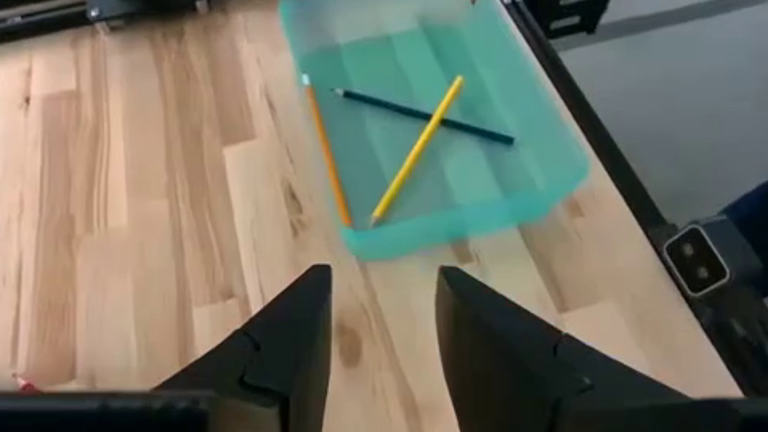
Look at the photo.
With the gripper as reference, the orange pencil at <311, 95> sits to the left.
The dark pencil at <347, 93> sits 40.0 centimetres from the gripper's fingertips.
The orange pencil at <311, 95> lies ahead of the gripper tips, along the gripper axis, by 40.1 centimetres.
